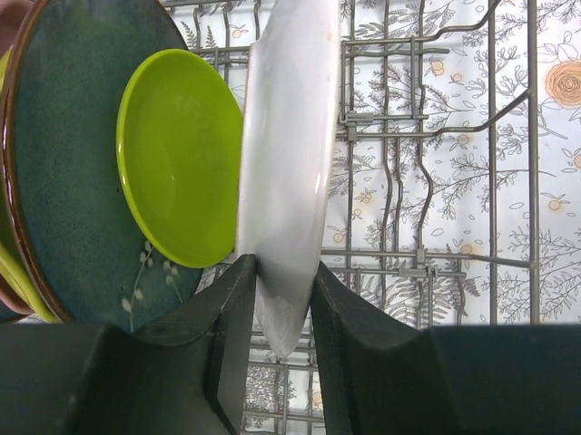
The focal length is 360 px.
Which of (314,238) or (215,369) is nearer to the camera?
(215,369)

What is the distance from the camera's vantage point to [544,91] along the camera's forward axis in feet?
0.962

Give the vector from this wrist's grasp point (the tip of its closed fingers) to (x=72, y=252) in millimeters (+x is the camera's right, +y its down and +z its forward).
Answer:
(-94, -4, 10)

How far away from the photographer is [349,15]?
0.320m

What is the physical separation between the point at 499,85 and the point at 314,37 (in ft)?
0.854

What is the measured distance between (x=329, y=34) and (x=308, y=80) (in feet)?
0.049

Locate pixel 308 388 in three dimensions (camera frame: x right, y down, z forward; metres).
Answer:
(0.021, 0.144, 0.305)

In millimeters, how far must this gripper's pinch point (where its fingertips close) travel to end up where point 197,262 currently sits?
113

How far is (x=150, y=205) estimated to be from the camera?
0.213 m

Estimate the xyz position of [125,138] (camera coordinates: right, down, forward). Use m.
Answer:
(-0.085, -0.045, 0.191)

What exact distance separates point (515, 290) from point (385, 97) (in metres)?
0.191

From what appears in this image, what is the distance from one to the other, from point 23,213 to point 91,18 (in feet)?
0.313

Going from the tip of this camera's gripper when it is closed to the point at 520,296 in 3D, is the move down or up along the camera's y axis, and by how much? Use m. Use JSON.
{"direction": "down", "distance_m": 0.044}

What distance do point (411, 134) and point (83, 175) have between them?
9.54 inches

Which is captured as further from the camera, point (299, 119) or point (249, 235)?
point (249, 235)

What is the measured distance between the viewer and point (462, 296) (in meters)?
0.287

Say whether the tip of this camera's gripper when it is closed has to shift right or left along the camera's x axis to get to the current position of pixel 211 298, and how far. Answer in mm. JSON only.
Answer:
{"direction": "left", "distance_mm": 18}

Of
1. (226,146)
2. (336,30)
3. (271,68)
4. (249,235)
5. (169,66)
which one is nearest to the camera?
(336,30)

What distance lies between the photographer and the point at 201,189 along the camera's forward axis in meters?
0.263

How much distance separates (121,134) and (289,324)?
133 mm

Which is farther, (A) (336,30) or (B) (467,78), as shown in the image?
(B) (467,78)

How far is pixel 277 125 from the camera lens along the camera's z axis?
13.0cm

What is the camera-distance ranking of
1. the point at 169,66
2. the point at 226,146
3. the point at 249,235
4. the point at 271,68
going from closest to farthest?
the point at 271,68
the point at 249,235
the point at 169,66
the point at 226,146

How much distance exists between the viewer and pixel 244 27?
0.334m

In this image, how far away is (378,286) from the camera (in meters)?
0.302

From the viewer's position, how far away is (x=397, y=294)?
11.79 inches

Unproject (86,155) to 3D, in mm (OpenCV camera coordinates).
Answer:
(-95, -32, 170)
